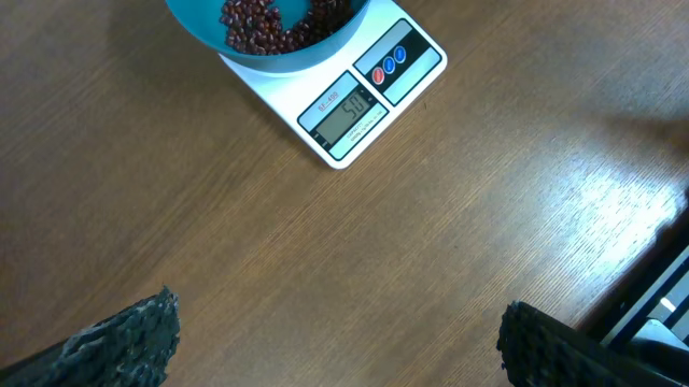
Query: depth from camera for pixel <337, 99>
Result: 32.2 centimeters
Query: Depth estimate for pixel <24, 316>, please.
Result: 32.8 centimeters
Query: How far is pixel <423, 22> from me, looking through this camera?
Result: 35.1 centimeters
Query: Report the point-to-point distance between pixel <439, 145> and pixel <423, 22>.
Result: 12.9 centimeters
Query: What is the distance between the camera and pixel <222, 256>?
Result: 32.9 centimeters
